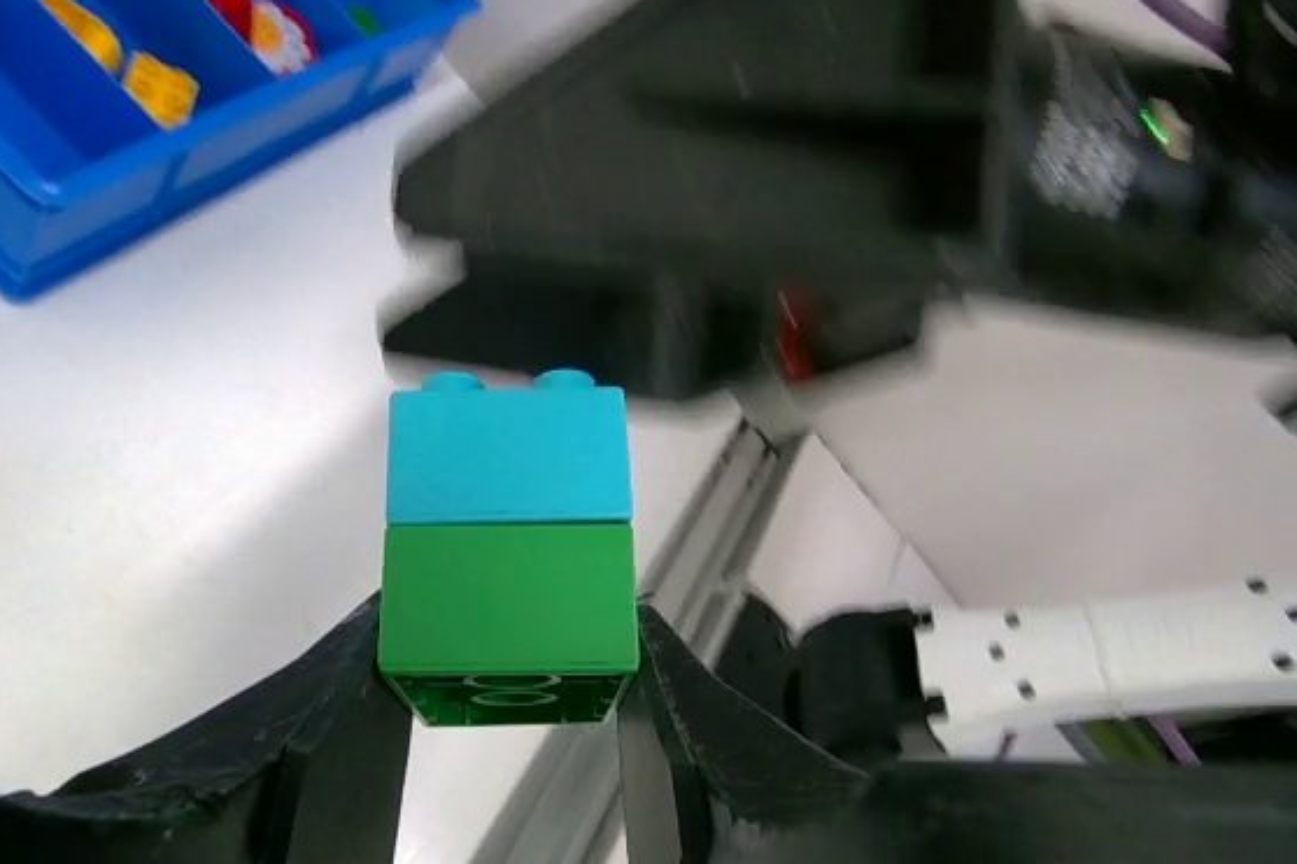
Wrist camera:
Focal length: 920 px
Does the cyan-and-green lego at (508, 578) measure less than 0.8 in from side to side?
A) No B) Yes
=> A) No
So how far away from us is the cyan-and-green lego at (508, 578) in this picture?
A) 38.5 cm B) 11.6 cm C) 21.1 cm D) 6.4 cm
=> B) 11.6 cm
